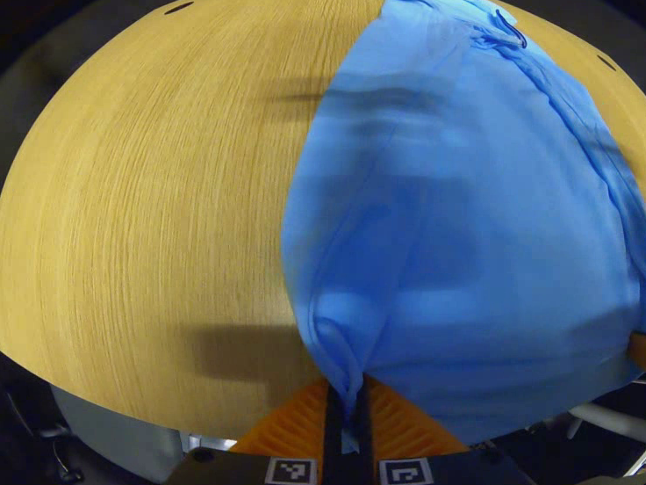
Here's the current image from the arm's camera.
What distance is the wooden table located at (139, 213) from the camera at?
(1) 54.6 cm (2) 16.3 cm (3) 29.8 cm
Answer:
(2) 16.3 cm
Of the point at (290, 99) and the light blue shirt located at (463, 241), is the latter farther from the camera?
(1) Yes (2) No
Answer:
(2) No
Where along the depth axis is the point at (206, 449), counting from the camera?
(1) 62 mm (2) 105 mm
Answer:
(1) 62 mm
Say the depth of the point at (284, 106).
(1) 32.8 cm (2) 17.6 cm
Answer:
(2) 17.6 cm
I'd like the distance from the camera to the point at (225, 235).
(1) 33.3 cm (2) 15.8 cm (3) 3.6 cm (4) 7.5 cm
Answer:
(2) 15.8 cm
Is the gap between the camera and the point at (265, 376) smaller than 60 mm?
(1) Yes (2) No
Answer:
(2) No
